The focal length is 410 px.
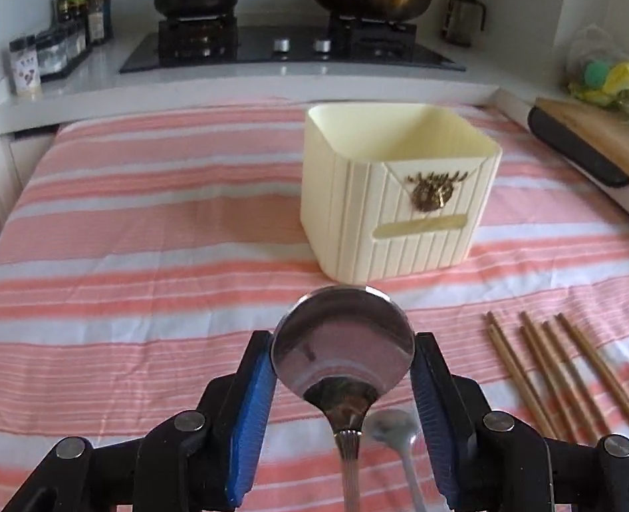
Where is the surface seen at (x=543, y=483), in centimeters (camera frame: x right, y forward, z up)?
(3.7, 5.3, -3.9)

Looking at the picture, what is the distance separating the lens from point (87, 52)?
2.661 feet

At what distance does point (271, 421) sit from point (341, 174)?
187 mm

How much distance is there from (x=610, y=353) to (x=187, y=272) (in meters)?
0.409

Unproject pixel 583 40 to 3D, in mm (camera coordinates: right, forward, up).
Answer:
(680, 775, 547)

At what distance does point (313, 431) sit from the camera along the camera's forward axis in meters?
0.262

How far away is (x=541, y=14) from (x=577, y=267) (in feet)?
2.703

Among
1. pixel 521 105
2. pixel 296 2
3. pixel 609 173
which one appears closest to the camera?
pixel 609 173

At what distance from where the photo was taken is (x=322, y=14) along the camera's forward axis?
3.655ft

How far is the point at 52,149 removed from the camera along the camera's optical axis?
1.792ft

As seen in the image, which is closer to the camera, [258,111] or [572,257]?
[572,257]

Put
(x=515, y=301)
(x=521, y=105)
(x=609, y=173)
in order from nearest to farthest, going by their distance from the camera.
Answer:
1. (x=515, y=301)
2. (x=609, y=173)
3. (x=521, y=105)

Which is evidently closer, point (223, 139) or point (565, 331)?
point (565, 331)

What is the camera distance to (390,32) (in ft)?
2.888

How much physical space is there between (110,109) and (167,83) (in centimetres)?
11.4

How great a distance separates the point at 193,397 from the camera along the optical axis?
10.80 inches

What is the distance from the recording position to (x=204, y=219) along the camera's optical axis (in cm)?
42.6

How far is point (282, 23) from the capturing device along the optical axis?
108.7 cm

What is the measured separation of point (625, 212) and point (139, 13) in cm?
128.6

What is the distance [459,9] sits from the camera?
107.2cm

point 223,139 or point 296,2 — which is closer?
point 223,139

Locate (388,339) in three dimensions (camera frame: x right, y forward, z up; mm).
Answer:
(21, 117, -24)

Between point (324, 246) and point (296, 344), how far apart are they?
0.829 feet
